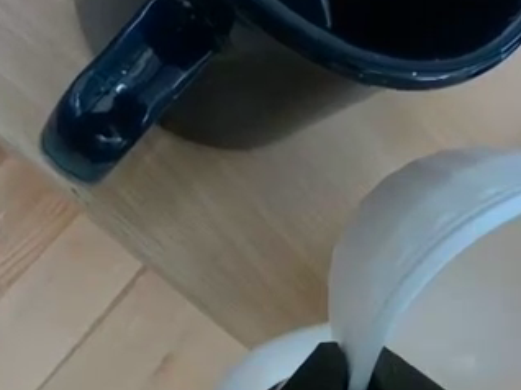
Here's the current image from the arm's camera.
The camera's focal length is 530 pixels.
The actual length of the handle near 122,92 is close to 4.0cm.
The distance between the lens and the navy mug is 9.4cm.
